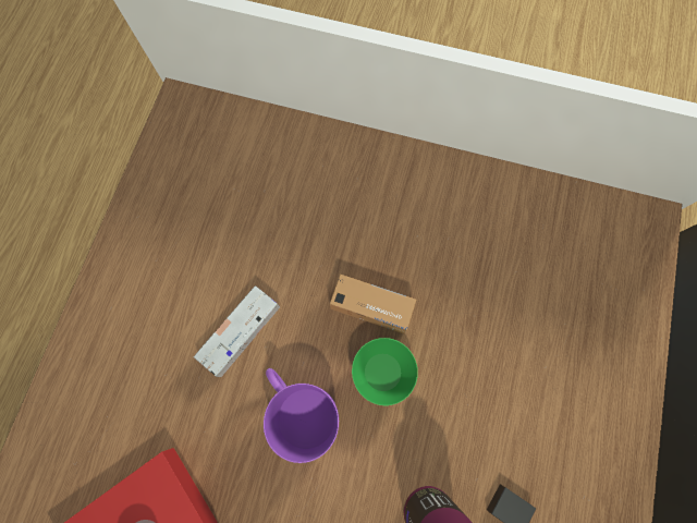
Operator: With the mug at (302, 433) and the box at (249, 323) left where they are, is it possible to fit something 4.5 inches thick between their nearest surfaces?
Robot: No.
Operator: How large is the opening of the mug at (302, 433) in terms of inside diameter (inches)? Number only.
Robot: 3.6
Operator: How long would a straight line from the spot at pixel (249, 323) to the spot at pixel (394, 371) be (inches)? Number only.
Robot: 8.7
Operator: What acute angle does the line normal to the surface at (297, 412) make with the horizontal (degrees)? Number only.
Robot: 90
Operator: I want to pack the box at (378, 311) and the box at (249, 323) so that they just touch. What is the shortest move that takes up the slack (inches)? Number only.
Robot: 3.0
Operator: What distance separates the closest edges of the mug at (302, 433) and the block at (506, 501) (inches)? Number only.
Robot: 8.9
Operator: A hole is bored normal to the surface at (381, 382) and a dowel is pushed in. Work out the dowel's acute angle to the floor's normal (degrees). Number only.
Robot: 0
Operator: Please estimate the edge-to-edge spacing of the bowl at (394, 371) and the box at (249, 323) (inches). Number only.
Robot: 5.4
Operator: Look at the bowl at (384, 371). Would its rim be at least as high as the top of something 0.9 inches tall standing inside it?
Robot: Yes.
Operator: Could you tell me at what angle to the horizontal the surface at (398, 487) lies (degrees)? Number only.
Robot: 0
